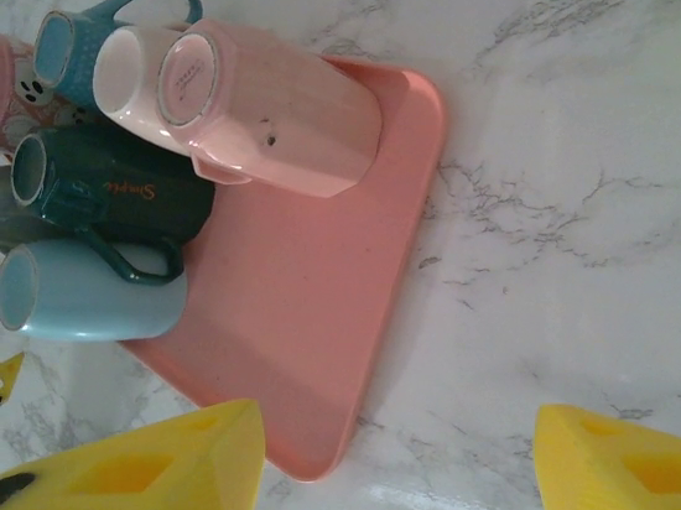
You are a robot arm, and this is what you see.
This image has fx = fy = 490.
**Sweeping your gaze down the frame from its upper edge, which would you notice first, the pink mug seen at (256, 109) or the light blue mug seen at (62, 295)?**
the pink mug

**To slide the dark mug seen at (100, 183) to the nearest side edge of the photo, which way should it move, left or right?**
left

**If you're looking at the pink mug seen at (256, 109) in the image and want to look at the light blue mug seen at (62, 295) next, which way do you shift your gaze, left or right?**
left

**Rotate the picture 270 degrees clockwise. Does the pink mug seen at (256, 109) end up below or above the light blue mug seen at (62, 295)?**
above

